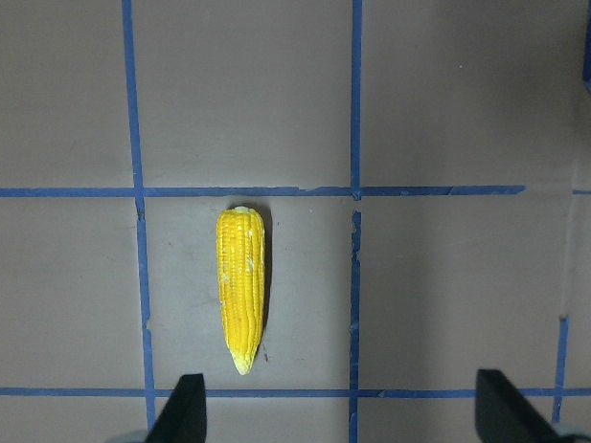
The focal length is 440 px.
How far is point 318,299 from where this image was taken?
1.644ft

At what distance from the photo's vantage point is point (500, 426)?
0.411ft

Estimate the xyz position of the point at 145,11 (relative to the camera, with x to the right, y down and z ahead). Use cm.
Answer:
(-15.4, -21.6, 45.9)

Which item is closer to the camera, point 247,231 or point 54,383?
point 247,231

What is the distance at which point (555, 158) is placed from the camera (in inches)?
18.55

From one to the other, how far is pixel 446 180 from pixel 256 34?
0.253 metres

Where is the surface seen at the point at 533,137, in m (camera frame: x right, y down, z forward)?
(0.253, -0.090, 0.469)

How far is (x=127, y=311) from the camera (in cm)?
50.8

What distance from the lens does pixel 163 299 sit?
506mm

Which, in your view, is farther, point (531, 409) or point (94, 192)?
point (94, 192)

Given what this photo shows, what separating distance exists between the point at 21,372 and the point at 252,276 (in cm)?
30.9

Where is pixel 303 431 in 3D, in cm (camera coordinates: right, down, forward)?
(0.9, 24.8, 52.4)

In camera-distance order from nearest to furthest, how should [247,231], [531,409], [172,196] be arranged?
[531,409]
[247,231]
[172,196]

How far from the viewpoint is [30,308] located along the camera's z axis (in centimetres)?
51.0

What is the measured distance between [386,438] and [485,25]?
1.551 ft

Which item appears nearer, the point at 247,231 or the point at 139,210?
the point at 247,231

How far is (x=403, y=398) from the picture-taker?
51.5cm

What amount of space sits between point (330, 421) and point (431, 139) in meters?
0.344

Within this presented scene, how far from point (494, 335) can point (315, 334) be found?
0.204 meters

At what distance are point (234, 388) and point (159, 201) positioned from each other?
0.765 feet

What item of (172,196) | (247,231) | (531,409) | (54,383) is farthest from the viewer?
(54,383)

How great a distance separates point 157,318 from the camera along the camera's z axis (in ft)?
1.670

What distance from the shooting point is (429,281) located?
0.494 meters
